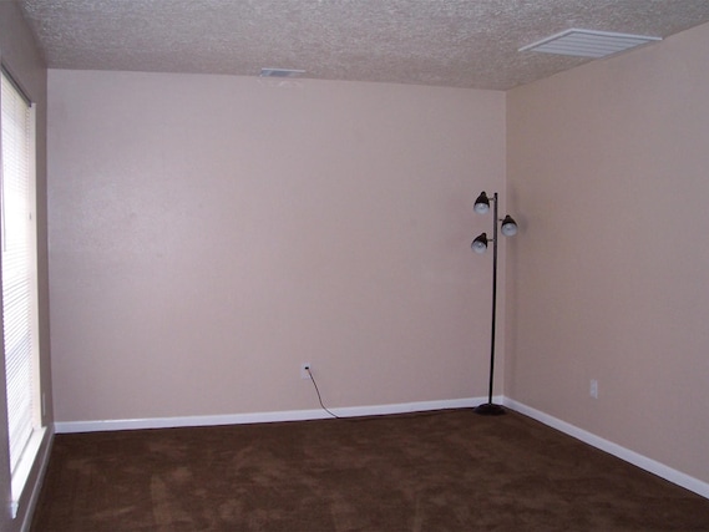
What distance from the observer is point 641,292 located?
4097 mm

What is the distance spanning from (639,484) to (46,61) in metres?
4.37

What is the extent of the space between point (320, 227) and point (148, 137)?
1.36m

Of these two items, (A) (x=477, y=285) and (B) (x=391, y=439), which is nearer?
(B) (x=391, y=439)

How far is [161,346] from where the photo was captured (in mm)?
4885

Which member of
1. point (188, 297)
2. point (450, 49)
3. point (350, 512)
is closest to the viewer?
point (350, 512)

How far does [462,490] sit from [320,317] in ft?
6.03

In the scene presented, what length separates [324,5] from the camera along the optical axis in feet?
11.0

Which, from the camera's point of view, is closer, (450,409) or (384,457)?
(384,457)

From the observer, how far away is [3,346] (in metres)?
2.62

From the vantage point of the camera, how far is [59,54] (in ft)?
13.9

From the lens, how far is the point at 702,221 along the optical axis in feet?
12.1

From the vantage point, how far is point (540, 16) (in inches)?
139

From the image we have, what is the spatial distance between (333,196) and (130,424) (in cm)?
217

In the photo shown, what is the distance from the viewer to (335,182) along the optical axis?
5.15m

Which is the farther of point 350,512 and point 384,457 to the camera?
point 384,457

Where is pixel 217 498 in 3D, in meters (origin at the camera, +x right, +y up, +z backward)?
(-0.72, -1.22, -3.63)

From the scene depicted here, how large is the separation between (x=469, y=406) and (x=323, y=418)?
1190 millimetres

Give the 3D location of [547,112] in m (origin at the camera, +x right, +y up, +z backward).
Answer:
(1.38, 1.09, -4.96)

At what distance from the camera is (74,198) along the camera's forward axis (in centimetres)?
469

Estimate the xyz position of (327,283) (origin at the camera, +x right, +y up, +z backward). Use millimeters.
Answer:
(-204, -130, -5167)

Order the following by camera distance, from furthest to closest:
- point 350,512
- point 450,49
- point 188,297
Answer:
point 188,297
point 450,49
point 350,512

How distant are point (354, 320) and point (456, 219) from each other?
1.13 m
